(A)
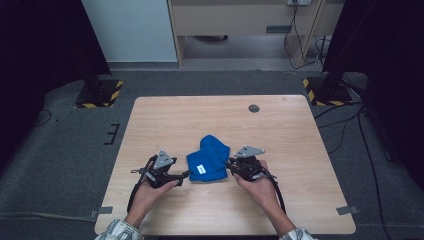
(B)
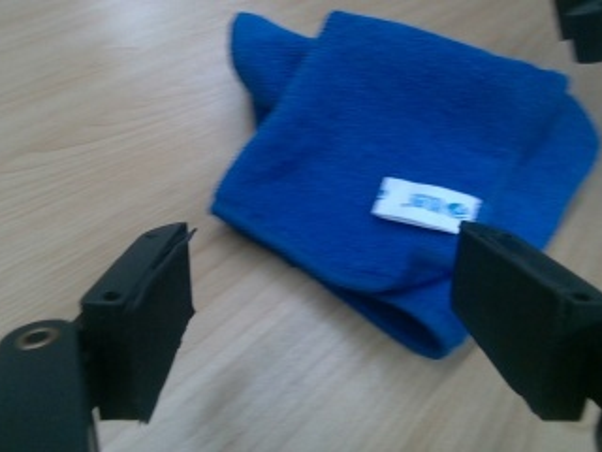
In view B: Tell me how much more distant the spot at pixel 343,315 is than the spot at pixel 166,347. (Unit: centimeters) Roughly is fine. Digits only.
7
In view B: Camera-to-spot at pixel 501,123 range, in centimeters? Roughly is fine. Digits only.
18
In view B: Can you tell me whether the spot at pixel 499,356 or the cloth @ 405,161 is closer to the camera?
spot at pixel 499,356
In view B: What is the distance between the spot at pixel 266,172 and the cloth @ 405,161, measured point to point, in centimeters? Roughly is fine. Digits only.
6
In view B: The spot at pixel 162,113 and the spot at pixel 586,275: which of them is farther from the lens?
spot at pixel 162,113
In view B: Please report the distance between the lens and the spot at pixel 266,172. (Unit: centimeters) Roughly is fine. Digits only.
16
